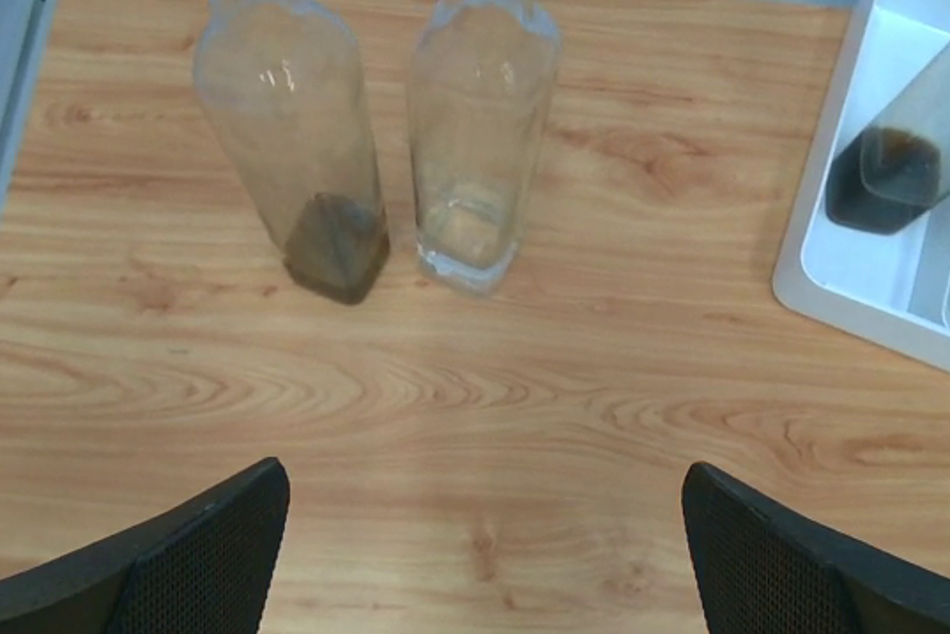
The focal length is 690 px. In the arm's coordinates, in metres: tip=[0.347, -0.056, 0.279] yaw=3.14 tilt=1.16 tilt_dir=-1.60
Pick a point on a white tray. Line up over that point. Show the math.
White tray: at (892, 289)
Going straight down, the gripper lands at: (462, 552)
Offset right in the image ≈ 0.287 m
Offset up in the image ≈ 0.173 m
Image right, in the arm's axes = (cos(yaw), sin(yaw)) = (cos(3.14), sin(3.14)) = (-1.000, 0.002)
Image up, in the arm's axes = (-sin(yaw), cos(yaw)) = (-0.002, -1.000)
Move = offset right * image right + offset up * image up = 0.287 * (-1.000, 0.002) + 0.173 * (-0.002, -1.000) = (-0.287, -0.172) m
Target = tip + move = (0.347, -0.056) + (-0.287, -0.172) = (0.060, -0.228) m
Length of the move = sqrt((-0.287)^2 + (-0.172)^2) = 0.335 m
Lined up already (within 0.02 m)? 0.335 >= 0.02, so no
